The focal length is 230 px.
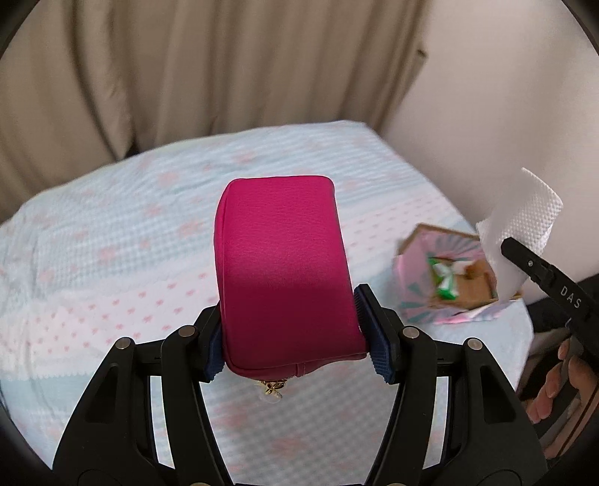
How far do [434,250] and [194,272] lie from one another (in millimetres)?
496

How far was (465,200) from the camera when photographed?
0.73 m

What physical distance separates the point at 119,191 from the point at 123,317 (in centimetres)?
34.4

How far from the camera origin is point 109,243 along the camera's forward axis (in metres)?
0.37

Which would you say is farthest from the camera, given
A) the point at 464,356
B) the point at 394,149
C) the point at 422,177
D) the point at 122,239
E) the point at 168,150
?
the point at 394,149

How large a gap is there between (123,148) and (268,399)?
728 mm

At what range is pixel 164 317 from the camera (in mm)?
320

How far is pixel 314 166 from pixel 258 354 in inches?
23.35

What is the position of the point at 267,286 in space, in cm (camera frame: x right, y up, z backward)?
(-1.3, -2.2, -8.9)

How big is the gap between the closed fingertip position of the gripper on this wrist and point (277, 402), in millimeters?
260

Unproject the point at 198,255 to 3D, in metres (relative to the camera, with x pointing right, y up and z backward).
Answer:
(-0.195, -0.048, -0.407)

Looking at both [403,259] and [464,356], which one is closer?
[464,356]

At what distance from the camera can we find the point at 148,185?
0.48 metres

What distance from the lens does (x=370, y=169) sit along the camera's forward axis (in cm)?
67.2

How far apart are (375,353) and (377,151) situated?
30.48 inches

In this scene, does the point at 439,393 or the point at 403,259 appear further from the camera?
the point at 403,259

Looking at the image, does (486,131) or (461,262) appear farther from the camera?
(486,131)

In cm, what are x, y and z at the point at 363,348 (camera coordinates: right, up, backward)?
(2.5, -4.8, -8.2)

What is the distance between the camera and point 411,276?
0.41 metres

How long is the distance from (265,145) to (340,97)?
1.290 ft

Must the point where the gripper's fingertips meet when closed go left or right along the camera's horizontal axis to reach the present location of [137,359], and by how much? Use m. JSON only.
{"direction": "left", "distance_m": 0.059}

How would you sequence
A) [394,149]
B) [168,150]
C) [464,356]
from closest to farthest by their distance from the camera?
[464,356] < [168,150] < [394,149]

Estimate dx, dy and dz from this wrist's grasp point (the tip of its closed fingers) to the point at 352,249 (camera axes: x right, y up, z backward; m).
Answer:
(0.107, -0.004, -0.342)

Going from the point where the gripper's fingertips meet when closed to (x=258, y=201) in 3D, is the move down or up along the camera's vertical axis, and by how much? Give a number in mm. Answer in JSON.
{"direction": "up", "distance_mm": 49}

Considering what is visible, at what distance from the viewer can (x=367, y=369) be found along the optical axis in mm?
314

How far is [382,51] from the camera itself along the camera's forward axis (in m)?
0.67

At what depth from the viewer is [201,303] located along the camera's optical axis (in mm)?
350
